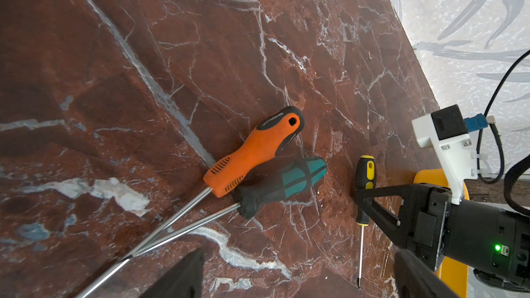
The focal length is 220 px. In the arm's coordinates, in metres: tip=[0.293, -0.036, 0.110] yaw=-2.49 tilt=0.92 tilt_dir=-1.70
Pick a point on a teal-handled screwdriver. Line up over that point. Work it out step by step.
Teal-handled screwdriver: at (291, 182)
Spot straight below the gripper: (211, 224)
Gap right in the picture ≈ 0.057 m
Gap up in the picture ≈ 0.028 m
Picture right, in the arm's axes = (cos(yaw), sin(yaw)) = (cos(-2.49), sin(-2.49)) = (-0.795, -0.606)
Picture up, in the arm's axes = (-sin(yaw), cos(yaw)) = (0.606, -0.795)
Move = gap right × picture right + gap up × picture up = 0.057 × (-0.795, -0.606) + 0.028 × (0.606, -0.795) = (-0.028, -0.057) m
Goal = tip + move = (0.293, -0.036) + (-0.028, -0.057) = (0.265, -0.093) m
Distance to move = √((-0.028)² + (-0.057)²) = 0.064 m
Lined up before the move (within 0.02 m)? 0.064 ≥ 0.02, so no
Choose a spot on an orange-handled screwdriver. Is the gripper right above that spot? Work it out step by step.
Orange-handled screwdriver: at (253, 152)
Spot straight below the gripper: (211, 224)
Gap right in the picture ≈ 0.022 m
Gap up in the picture ≈ 0.051 m
Picture right, in the arm's axes = (cos(yaw), sin(yaw)) = (cos(-2.49), sin(-2.49)) = (-0.795, -0.606)
Picture up, in the arm's axes = (-sin(yaw), cos(yaw)) = (0.606, -0.795)
Move = gap right × picture right + gap up × picture up = 0.022 × (-0.795, -0.606) + 0.051 × (0.606, -0.795) = (0.013, -0.054) m
Goal = tip + move = (0.293, -0.036) + (0.013, -0.054) = (0.306, -0.090) m
Distance to move = √(0.013² + (-0.054)²) = 0.056 m
Lined up (within 0.02 m)? 0.056 ≥ 0.02, so no
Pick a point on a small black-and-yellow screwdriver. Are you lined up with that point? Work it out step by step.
Small black-and-yellow screwdriver: at (365, 175)
Spot straight below the gripper: (211, 224)
Gap right in the picture ≈ 0.182 m
Gap up in the picture ≈ 0.032 m
Picture right, in the arm's axes = (cos(yaw), sin(yaw)) = (cos(-2.49), sin(-2.49)) = (-0.795, -0.606)
Picture up, in the arm's axes = (-sin(yaw), cos(yaw)) = (0.606, -0.795)
Move = gap right × picture right + gap up × picture up = 0.182 × (-0.795, -0.606) + 0.032 × (0.606, -0.795) = (-0.125, -0.136) m
Goal = tip + move = (0.293, -0.036) + (-0.125, -0.136) = (0.168, -0.172) m
Distance to move = √((-0.125)² + (-0.136)²) = 0.185 m
Lined up (within 0.02 m)? 0.185 ≥ 0.02, so no
